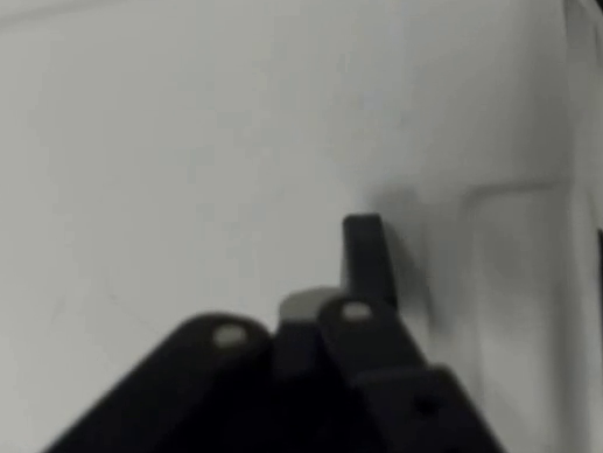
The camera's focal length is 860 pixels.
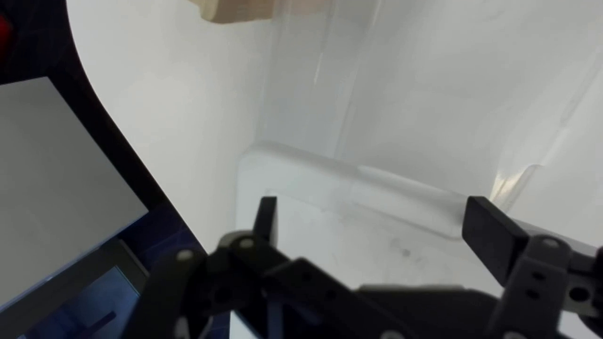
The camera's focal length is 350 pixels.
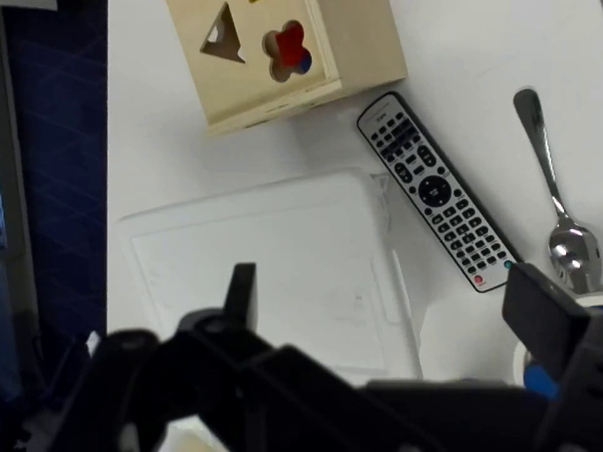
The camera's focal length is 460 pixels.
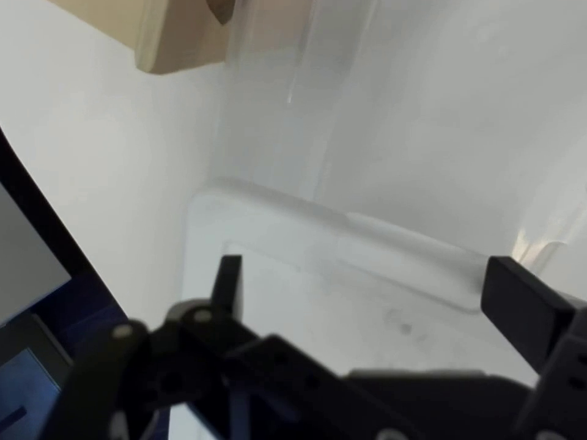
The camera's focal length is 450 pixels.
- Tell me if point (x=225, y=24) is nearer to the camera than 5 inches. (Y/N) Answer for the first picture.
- N
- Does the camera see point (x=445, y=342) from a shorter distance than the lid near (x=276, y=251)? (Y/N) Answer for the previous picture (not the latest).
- N
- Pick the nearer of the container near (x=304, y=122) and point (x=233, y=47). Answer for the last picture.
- Point (x=233, y=47) is nearer the lens.
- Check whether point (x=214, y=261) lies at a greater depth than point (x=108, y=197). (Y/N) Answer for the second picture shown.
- N
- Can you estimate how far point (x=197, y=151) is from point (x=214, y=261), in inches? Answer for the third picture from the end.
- I get 11.4 inches.
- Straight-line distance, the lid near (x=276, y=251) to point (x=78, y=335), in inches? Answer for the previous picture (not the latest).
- It comes to 94.6 inches.
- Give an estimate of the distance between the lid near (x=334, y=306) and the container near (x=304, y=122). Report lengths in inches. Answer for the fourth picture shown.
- I'd say 5.6 inches.
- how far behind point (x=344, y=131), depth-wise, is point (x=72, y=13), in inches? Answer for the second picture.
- Roughly 2.5 inches farther from the camera.
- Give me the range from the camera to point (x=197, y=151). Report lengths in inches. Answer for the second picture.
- Depth: 15.1 inches.
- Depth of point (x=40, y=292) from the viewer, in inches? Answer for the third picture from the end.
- Estimated at 61.9 inches.
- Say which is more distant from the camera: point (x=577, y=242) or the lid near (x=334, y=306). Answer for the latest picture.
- The farther one is point (x=577, y=242).
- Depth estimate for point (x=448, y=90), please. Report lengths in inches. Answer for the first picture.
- 6.0 inches from the camera.
